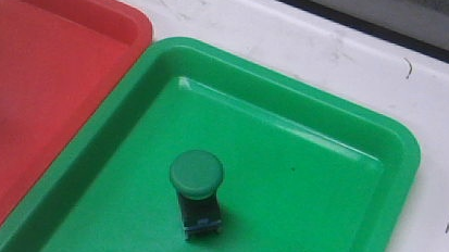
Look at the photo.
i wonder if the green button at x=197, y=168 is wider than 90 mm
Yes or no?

no

